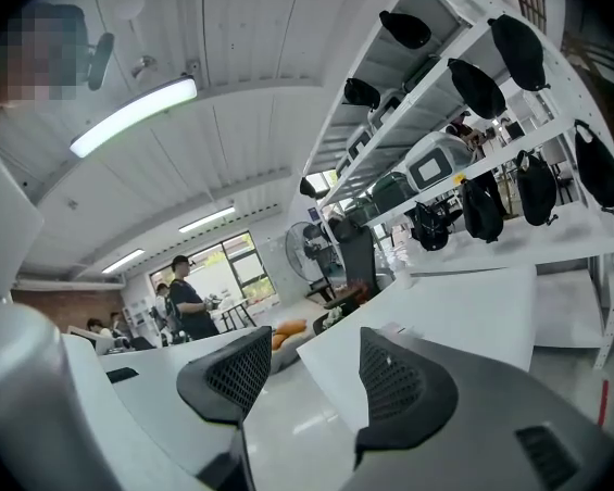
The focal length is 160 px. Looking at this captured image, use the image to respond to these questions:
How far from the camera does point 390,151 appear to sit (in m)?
1.079

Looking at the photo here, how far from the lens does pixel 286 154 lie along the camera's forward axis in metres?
2.891

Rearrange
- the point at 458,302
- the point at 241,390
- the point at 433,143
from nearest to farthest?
the point at 241,390, the point at 458,302, the point at 433,143

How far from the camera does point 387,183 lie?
1043mm

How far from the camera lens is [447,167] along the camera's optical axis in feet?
1.962

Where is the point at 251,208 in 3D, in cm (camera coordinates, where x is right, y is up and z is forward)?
(-151.8, 103.4, 435.3)

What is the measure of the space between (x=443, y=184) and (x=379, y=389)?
0.870m

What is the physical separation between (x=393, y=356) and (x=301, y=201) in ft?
16.872

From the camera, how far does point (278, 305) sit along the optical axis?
14.072ft

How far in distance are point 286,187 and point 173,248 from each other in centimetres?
363.3

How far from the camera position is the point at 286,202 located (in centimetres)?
463.6

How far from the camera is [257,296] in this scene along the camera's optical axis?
171.10 inches

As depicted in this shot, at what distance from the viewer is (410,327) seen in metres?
0.424

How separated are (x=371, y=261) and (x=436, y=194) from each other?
0.564 meters

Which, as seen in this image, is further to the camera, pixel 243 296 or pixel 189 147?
pixel 243 296

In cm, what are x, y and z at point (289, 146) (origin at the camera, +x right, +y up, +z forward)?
(-31.2, 177.5, 269.3)

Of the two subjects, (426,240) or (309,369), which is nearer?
(309,369)

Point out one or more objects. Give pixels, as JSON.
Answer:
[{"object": "person", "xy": [187, 301]}, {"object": "windows", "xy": [232, 268]}, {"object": "white table", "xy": [467, 305]}]
